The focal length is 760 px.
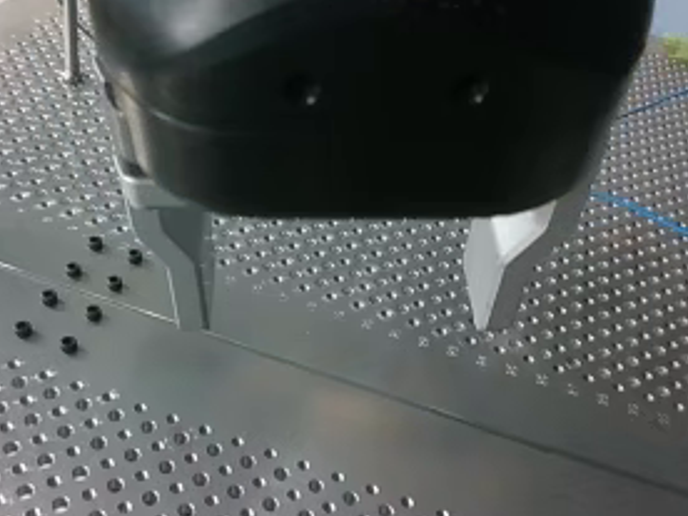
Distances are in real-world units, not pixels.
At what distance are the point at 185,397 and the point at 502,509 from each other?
0.19 m

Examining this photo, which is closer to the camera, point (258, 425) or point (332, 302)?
point (258, 425)

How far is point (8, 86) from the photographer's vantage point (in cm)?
64.6

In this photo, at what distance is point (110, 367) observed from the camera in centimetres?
44.4

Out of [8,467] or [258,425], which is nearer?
[8,467]

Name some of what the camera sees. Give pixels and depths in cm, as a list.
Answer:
- table (1, 449): 39.0 cm
- upright post (71, 21): 63.7 cm

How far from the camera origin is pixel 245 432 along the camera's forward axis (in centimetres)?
43.0

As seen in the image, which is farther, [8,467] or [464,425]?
[464,425]

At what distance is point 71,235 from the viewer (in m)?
0.52

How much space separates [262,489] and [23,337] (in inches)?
6.86

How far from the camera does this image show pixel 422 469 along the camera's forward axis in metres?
0.44

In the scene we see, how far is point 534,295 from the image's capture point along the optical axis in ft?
1.88

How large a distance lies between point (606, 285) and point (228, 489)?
0.34m

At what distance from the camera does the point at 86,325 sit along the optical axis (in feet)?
1.52

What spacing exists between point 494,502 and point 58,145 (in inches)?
16.59

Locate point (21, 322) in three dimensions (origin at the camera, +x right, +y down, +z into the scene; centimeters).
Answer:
(-19.8, 4.0, 45.2)

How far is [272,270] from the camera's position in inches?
21.15

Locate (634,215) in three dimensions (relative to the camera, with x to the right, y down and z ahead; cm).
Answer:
(25.1, -3.6, 68.1)
